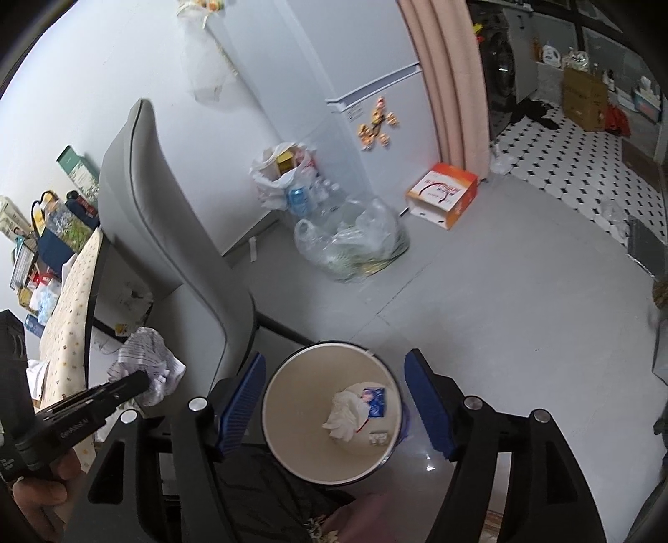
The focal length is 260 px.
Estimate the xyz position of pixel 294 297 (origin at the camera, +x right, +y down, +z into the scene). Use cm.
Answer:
(-16.1, 4.4, 104.2)

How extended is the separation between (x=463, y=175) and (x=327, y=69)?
0.697 m

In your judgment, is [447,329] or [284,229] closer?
[447,329]

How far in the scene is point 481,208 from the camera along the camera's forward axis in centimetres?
92.0

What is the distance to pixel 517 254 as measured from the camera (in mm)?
763

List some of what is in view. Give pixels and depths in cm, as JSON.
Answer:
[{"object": "round beige waste bin", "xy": [292, 442], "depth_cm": 40.8}]

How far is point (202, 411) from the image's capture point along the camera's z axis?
0.231ft

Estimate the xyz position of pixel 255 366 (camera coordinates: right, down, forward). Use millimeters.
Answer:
(-35, 35, 105)

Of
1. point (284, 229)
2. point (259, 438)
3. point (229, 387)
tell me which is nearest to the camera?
point (229, 387)

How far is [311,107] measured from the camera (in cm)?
68.3

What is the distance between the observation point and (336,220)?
932mm

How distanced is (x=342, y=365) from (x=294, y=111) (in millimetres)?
850

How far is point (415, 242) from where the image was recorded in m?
0.957

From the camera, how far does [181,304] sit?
60.3cm

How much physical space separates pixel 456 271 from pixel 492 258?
0.152 metres

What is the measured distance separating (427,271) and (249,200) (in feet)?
2.986

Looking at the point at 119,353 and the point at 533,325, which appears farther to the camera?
the point at 533,325

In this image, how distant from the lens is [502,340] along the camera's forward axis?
65.7 cm
